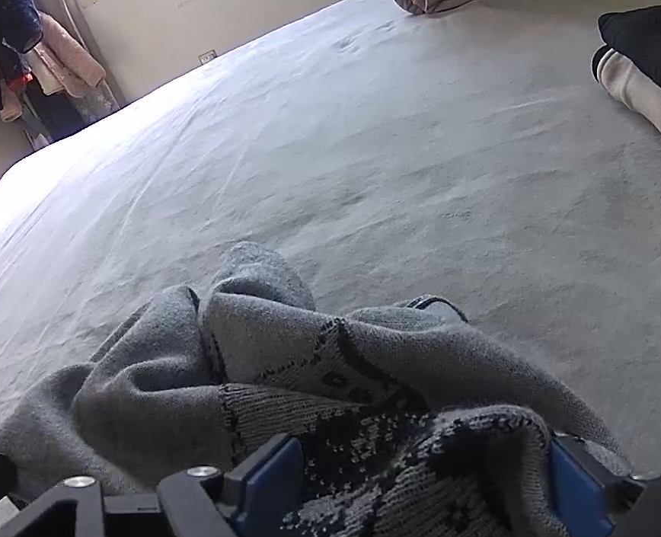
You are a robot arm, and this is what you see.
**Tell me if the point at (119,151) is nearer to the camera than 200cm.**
Yes.

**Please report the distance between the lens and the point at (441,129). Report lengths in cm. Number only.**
47.6

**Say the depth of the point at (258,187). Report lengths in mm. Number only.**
556

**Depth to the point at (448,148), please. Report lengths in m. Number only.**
0.442

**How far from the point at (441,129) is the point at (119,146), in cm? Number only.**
82.8

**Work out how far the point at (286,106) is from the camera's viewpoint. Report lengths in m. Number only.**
0.751

